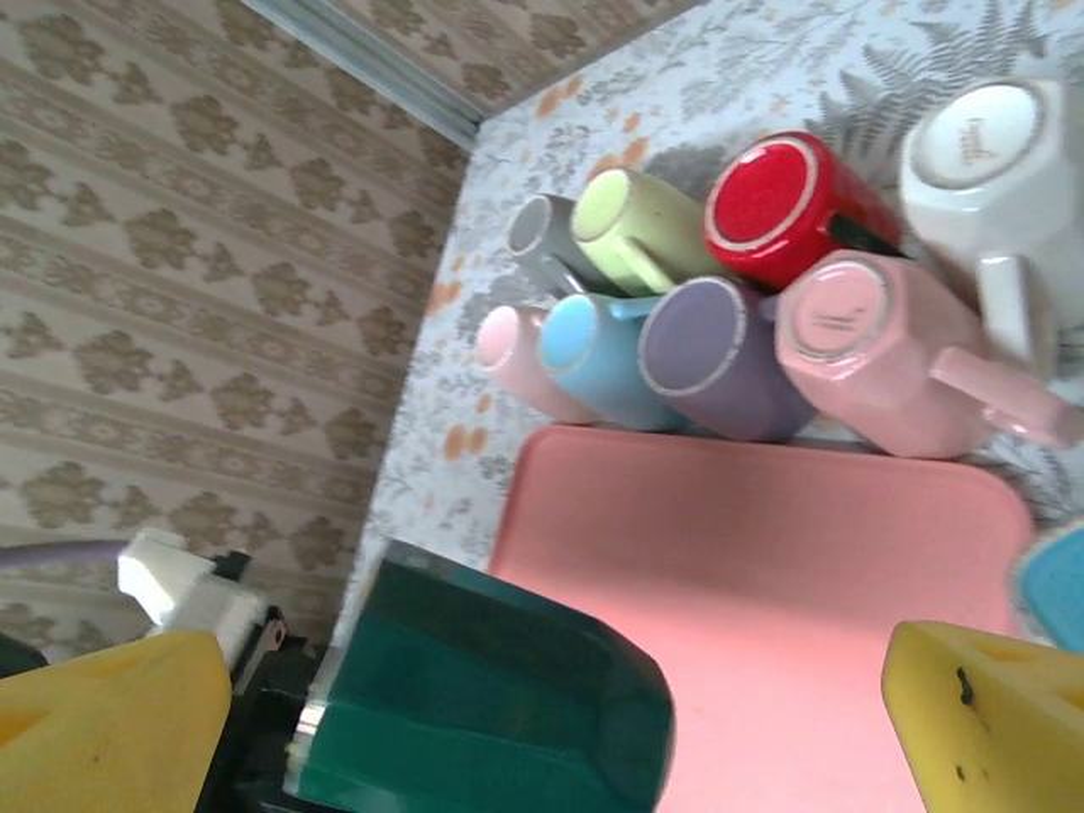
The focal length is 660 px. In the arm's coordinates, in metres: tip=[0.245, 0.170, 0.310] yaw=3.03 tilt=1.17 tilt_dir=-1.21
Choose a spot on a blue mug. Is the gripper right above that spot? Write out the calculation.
Blue mug: pixel (588, 337)
Spot straight below the gripper: right of the image
Error right in the image ≈ -0.158 m
Error up in the image ≈ 0.229 m
Image right, in the arm's axes = (cos(yaw), sin(yaw)) = (cos(3.03), sin(3.03)) = (-0.994, 0.111)
Image up, in the arm's axes = (-sin(yaw), cos(yaw)) = (-0.111, -0.994)
Move = error right * image right + error up * image up = -0.158 * (-0.994, 0.111) + 0.229 * (-0.111, -0.994) = (0.132, -0.245) m
New position = tip + move = (0.245, 0.170) + (0.132, -0.245) = (0.377, -0.075) m
Distance to move = sqrt(0.132^2 + (-0.245)^2) = 0.278 m
Lined up (within 0.02 m)? 0.278 >= 0.02, so no
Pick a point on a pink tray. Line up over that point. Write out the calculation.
Pink tray: pixel (763, 568)
Spot straight below the gripper: right of the image
Error right in the image ≈ -0.126 m
Error up in the image ≈ 0.095 m
Image right, in the arm's axes = (cos(yaw), sin(yaw)) = (cos(3.03), sin(3.03)) = (-0.994, 0.111)
Image up, in the arm's axes = (-sin(yaw), cos(yaw)) = (-0.111, -0.994)
Move = error right * image right + error up * image up = -0.126 * (-0.994, 0.111) + 0.095 * (-0.111, -0.994) = (0.115, -0.108) m
New position = tip + move = (0.245, 0.170) + (0.115, -0.108) = (0.360, 0.062) m
Distance to move = sqrt(0.115^2 + (-0.108)^2) = 0.158 m
Already lined up (within 0.02 m)? 0.158 >= 0.02, so no
